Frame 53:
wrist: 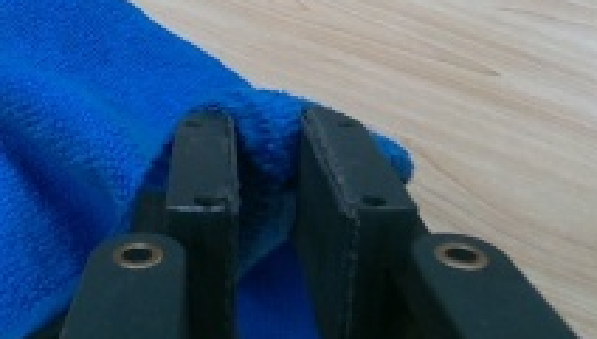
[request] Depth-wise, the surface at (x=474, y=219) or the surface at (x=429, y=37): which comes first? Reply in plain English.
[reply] Between the surface at (x=474, y=219) and the surface at (x=429, y=37), the lens is nearest to the surface at (x=474, y=219).
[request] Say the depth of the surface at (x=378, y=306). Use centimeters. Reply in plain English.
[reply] The z-distance from the camera to the surface at (x=378, y=306) is 8.0 centimetres.
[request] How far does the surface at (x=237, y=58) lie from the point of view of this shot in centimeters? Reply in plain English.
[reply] The surface at (x=237, y=58) lies at roughly 27.5 centimetres from the camera.
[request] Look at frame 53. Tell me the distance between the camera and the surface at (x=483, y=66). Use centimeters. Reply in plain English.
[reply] From where the picture was taken, the surface at (x=483, y=66) is about 28.9 centimetres away.
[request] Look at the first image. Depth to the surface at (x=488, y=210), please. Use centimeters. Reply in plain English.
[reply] The image puts the surface at (x=488, y=210) at a depth of 24.4 centimetres.
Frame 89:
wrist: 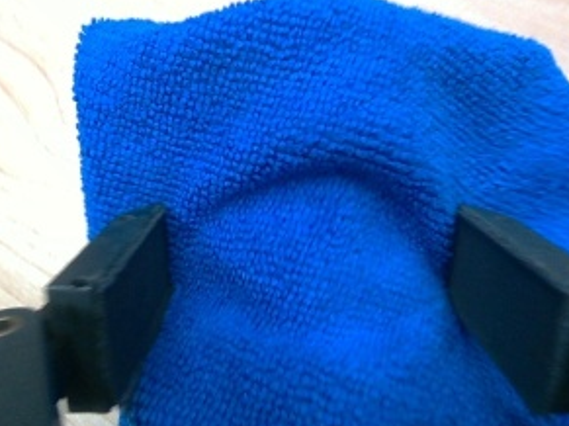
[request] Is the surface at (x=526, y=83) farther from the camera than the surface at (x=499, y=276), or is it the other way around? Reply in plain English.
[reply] In this photo, of the surface at (x=526, y=83) and the surface at (x=499, y=276), the more distant one is the surface at (x=526, y=83).
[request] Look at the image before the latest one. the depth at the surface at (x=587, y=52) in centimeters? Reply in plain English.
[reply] The surface at (x=587, y=52) has a depth from the camera of 30.1 centimetres.
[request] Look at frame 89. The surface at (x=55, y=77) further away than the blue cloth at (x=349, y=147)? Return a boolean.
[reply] True
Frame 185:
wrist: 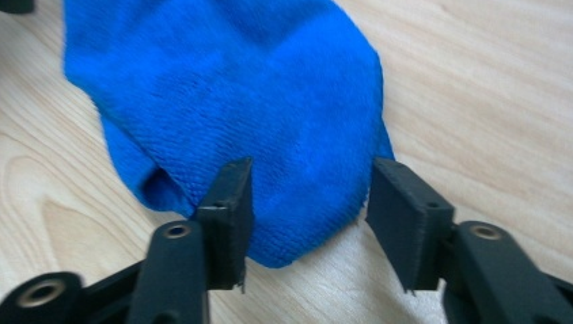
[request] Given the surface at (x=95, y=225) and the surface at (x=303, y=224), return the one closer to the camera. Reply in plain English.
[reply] In the comparison between the surface at (x=95, y=225) and the surface at (x=303, y=224), the closer to the camera is the surface at (x=303, y=224).
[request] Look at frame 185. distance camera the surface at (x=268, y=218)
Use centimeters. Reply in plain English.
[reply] Along the camera's viewing axis, the surface at (x=268, y=218) is 9.9 centimetres out.
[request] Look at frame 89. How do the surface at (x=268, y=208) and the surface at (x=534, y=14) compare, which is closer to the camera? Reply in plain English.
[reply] In the comparison between the surface at (x=268, y=208) and the surface at (x=534, y=14), the closer to the camera is the surface at (x=268, y=208).
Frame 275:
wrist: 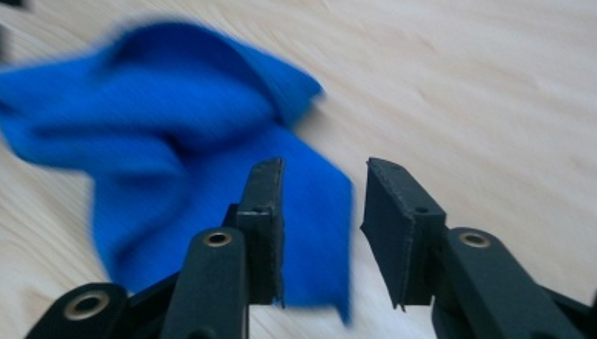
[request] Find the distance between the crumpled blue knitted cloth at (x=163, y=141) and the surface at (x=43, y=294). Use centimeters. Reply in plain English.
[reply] The Euclidean distance from the crumpled blue knitted cloth at (x=163, y=141) to the surface at (x=43, y=294) measures 9.2 centimetres.
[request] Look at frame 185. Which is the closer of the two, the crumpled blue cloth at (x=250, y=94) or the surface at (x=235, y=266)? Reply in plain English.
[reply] Of the surface at (x=235, y=266) and the crumpled blue cloth at (x=250, y=94), the one nearer the lens is the surface at (x=235, y=266).
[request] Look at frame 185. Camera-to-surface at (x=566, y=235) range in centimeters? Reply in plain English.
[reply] In camera coordinates, the surface at (x=566, y=235) has a depth of 10.9 centimetres.
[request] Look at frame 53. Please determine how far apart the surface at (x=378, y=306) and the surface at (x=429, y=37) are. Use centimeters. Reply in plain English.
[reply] Measured point to point, the surface at (x=378, y=306) and the surface at (x=429, y=37) are 23.5 centimetres apart.
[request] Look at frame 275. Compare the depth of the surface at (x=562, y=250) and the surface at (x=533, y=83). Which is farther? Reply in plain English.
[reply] Between the surface at (x=562, y=250) and the surface at (x=533, y=83), the object deeper in the scene is the surface at (x=533, y=83).
